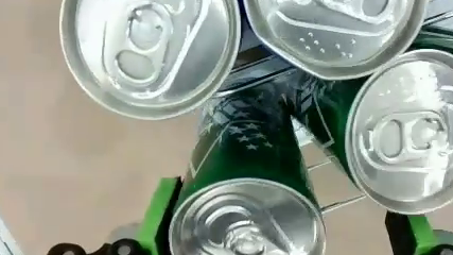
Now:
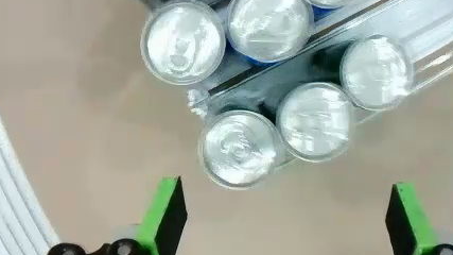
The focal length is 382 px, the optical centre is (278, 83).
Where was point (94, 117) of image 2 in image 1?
[45, 80]
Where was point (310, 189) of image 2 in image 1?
[332, 212]
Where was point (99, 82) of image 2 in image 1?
[52, 31]
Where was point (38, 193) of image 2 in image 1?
out of view
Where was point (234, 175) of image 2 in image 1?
out of view
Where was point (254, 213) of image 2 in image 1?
hidden
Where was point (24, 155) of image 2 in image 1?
out of view
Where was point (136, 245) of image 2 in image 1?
on the gripper
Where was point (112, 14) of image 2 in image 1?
out of view
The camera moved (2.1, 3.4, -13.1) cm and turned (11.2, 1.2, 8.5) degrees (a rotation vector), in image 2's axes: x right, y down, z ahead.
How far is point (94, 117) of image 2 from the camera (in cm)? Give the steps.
Same point in image 1: (45, 80)
Lens distortion: too large to triangulate
Estimated depth ≈ 35.9 cm
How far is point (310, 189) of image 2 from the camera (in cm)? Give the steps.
Same point in image 1: (332, 212)
Lens distortion: too large to triangulate
Estimated depth ≈ 38.9 cm
